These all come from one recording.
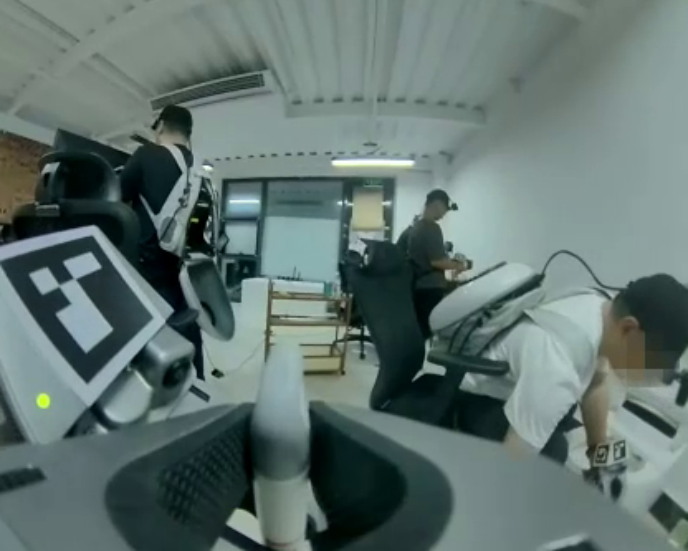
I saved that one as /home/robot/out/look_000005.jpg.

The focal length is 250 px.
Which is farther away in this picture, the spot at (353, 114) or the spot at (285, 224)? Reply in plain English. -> Of the two, the spot at (353, 114) and the spot at (285, 224), the farther is the spot at (285, 224).
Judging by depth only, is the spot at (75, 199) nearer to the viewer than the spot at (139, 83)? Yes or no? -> Yes.
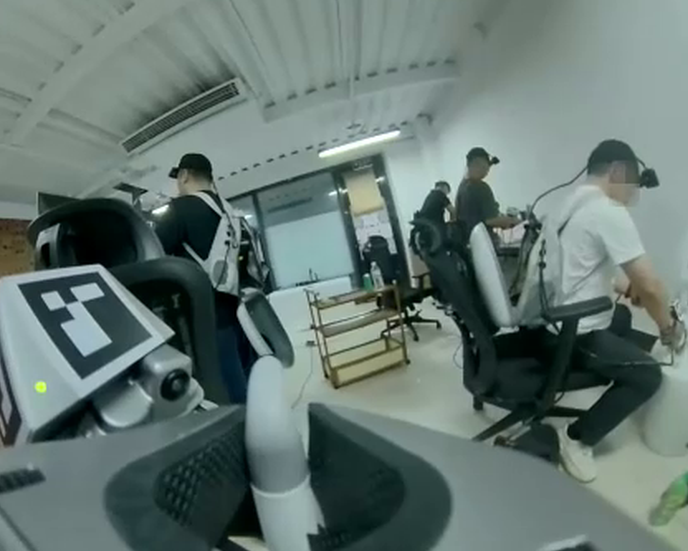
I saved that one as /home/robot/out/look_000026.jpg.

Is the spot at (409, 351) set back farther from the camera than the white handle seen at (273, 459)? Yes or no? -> Yes.
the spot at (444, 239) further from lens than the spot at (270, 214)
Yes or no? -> No.
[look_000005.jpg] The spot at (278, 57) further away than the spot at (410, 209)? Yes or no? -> No.
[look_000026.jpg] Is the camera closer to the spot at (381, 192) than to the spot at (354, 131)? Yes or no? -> No.
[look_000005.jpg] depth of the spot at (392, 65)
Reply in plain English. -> The scene depth at the spot at (392, 65) is 209cm.
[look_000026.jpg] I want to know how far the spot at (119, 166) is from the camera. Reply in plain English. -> The depth of the spot at (119, 166) is 206cm.
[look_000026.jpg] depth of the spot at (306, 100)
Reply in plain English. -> The distance between the lens and the spot at (306, 100) is 254cm.
